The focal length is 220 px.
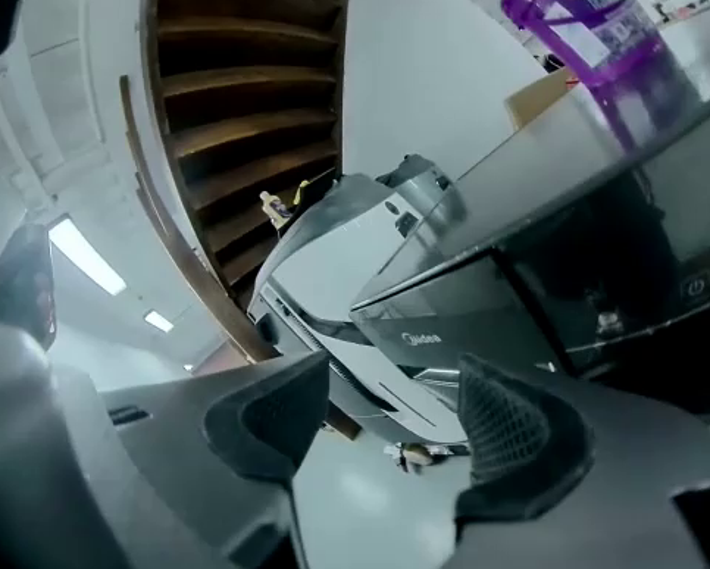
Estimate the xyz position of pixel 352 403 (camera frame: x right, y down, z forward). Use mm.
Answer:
(-20, 432, 782)

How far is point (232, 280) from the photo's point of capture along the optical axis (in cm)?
143.5

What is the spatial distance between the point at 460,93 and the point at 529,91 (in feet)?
1.703

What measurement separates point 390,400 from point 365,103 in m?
1.757

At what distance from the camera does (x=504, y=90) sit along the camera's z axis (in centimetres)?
78.2

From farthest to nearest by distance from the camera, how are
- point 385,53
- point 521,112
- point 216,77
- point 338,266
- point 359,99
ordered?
point 359,99, point 385,53, point 216,77, point 521,112, point 338,266

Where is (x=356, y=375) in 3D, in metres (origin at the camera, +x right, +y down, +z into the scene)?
(0.000, 0.268, 0.647)

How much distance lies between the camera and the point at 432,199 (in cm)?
100.4

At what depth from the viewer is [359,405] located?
0.752 m

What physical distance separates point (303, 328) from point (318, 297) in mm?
143

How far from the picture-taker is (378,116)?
51.05 inches

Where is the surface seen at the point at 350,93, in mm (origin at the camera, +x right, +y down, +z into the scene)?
(-84, -1379, 1275)

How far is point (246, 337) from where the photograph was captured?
4.699 ft

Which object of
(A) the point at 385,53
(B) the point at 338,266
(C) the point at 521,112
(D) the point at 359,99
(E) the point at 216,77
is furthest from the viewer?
(D) the point at 359,99

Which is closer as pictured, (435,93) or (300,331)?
(300,331)

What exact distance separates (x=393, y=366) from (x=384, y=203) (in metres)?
0.449

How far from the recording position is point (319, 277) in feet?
1.779

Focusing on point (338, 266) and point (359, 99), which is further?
point (359, 99)

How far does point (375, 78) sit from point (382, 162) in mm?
613

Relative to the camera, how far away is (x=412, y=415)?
632mm

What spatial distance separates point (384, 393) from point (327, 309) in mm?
305

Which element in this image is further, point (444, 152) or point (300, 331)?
point (444, 152)

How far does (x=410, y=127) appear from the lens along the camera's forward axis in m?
1.229
